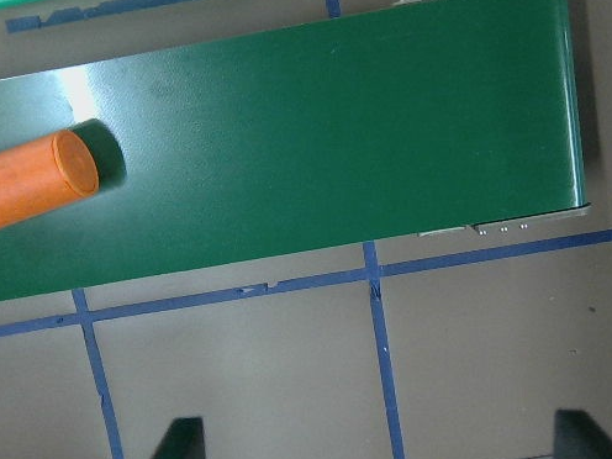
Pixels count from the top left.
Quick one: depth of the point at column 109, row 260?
Approximately 41 centimeters

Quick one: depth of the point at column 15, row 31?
Approximately 45 centimeters

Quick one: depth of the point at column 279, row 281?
Approximately 48 centimeters

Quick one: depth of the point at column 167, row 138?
Approximately 39 centimeters

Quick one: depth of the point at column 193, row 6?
Approximately 44 centimeters

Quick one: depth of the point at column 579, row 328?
Approximately 47 centimeters

